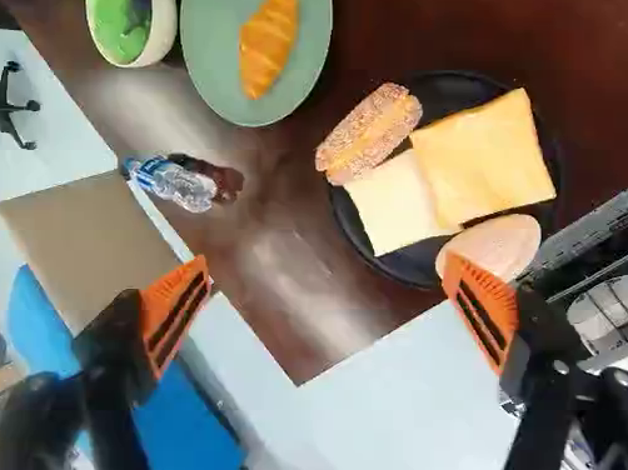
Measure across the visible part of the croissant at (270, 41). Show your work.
Physical span ≈ 6.4 cm
Opposite edges: (242, 30), (290, 49)
Span in the image = √((290 − 242)² + (49 − 30)²) = 52 px
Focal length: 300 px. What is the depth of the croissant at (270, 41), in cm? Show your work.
Distance from the camera = focal length × physical span / span in the image = 300 × 6.4 / 52 = 36.9 cm
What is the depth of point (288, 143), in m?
0.438
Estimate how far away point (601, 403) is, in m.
0.101
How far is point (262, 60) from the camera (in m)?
0.381
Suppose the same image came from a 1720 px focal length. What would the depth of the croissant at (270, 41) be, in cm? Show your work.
Distance from the camera = focal length × physical span / span in the image = 1720 × 6.4 / 52 = 211.7 cm
